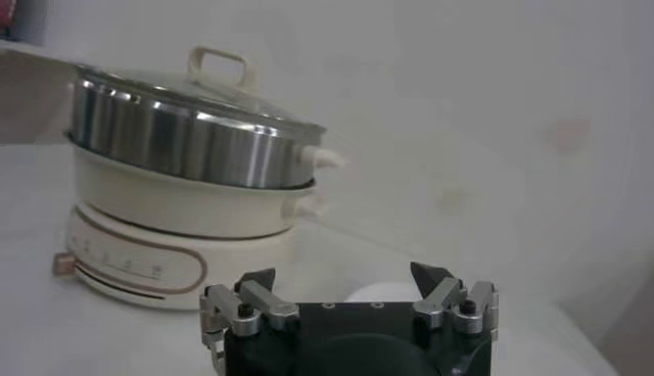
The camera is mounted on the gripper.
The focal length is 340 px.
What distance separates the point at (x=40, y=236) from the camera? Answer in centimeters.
around 43.3 centimeters
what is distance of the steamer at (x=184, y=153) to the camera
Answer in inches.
around 12.1 inches
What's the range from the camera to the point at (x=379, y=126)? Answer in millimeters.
around 699 millimeters
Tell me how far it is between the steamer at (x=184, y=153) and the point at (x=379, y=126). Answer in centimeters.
around 46.7 centimeters
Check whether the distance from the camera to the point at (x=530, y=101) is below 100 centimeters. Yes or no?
yes
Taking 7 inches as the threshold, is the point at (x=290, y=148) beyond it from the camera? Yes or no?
yes
